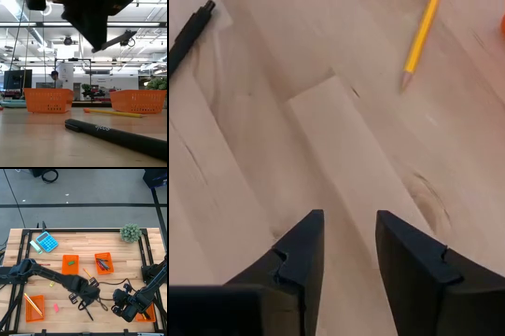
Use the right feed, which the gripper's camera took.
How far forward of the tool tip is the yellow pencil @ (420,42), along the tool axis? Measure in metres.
about 0.143 m

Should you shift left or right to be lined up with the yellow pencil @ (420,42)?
right

